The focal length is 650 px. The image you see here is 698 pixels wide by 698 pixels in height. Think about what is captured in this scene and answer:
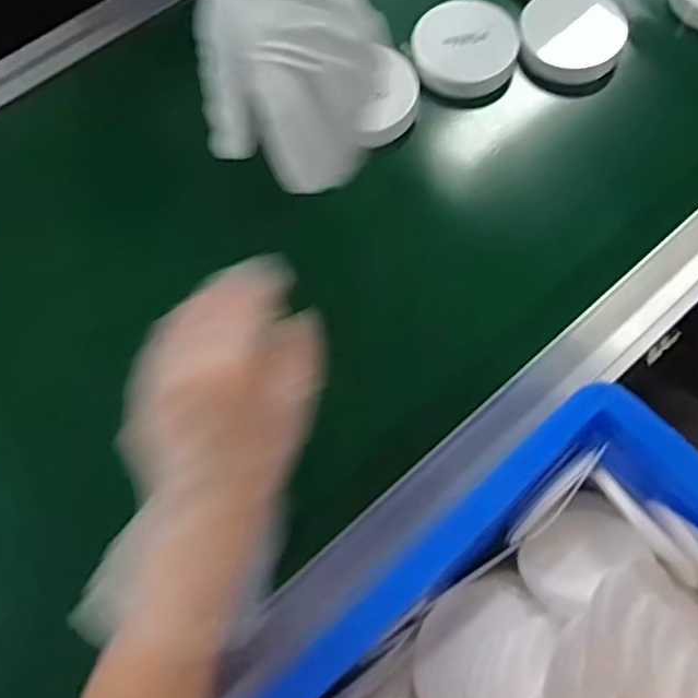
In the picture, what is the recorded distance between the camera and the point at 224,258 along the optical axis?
897 mm

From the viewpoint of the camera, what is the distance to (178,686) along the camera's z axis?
0.907 feet

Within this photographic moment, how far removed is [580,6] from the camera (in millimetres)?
448

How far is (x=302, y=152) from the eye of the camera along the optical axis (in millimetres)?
339

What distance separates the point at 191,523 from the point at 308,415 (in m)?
0.07

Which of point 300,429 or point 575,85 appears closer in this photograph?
point 300,429

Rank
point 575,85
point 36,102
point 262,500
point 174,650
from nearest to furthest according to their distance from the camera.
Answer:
point 174,650
point 262,500
point 575,85
point 36,102

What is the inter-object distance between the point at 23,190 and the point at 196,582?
614 mm

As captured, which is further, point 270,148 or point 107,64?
point 107,64

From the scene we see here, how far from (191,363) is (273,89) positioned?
14.2cm

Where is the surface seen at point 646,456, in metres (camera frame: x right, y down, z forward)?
(0.158, 0.056, 0.335)

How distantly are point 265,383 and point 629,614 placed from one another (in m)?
0.21

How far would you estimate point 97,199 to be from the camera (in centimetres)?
80.7

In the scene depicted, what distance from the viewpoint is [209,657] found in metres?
0.29

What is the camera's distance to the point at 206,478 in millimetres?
297

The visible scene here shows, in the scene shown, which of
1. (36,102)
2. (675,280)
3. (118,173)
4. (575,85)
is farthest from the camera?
(118,173)

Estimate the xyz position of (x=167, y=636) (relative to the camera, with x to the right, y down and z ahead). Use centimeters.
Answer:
(-6.9, 11.1, 27.6)

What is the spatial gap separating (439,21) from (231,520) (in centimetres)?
37.2

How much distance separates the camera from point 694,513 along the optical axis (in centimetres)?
32.5

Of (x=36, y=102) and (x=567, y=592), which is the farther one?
(x=36, y=102)

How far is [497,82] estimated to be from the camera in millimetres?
461

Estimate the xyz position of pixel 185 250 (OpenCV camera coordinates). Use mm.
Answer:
(-213, -133, 878)

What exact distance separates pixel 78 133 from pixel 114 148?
4.3 centimetres
